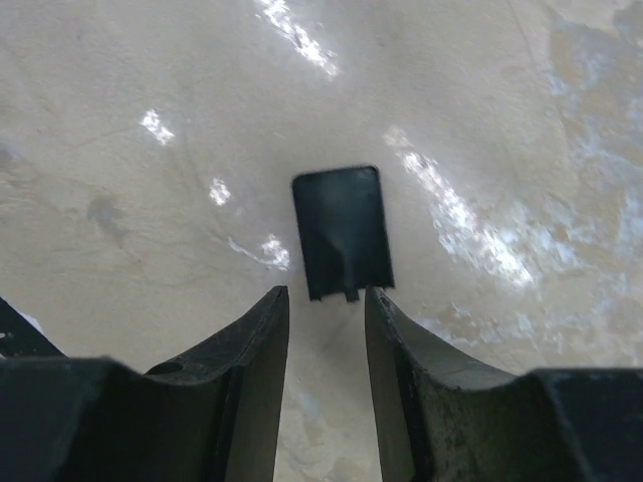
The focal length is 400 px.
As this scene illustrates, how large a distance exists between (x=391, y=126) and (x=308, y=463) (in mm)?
170

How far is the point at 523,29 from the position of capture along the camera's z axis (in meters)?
0.160

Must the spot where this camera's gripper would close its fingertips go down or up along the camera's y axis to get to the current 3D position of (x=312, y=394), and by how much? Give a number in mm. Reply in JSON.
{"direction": "down", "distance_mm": 54}

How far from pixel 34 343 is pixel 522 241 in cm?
24.1

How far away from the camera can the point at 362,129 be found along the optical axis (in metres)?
0.170

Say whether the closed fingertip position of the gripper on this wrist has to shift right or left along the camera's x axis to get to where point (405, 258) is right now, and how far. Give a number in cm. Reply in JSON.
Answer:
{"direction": "right", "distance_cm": 3.6}

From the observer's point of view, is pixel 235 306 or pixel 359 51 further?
pixel 235 306

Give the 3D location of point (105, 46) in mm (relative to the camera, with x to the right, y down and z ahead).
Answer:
(-97, -87, 169)

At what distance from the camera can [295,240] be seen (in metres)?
0.181

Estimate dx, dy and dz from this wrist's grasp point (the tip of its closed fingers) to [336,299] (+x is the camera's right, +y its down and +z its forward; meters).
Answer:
(0.004, 0.007, 0.035)

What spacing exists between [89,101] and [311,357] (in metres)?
0.154

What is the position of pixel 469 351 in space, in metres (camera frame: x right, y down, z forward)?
(0.066, 0.050, 0.186)

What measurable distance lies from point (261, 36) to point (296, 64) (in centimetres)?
1.9

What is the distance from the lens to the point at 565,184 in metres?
0.170

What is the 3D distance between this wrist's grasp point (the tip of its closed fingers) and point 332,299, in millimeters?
36

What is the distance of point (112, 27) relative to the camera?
0.549 ft

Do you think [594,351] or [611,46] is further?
[594,351]

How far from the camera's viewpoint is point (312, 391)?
0.636ft

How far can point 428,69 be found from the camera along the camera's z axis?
6.49 inches

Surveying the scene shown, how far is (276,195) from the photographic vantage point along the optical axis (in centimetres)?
17.7

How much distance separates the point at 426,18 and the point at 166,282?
0.164 metres

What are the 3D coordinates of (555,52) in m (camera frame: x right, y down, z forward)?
(0.093, -0.080, 0.161)

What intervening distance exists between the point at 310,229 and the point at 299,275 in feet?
0.084

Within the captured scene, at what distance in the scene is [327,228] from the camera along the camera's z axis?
0.167m
